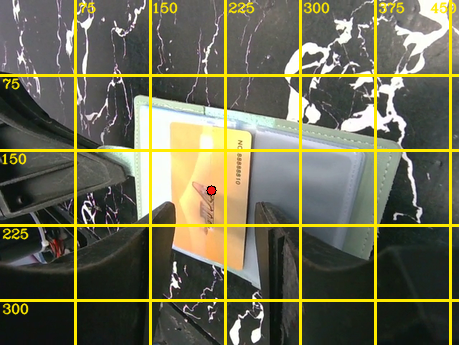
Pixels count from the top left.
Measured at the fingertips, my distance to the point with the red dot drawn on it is 1.8 cm.
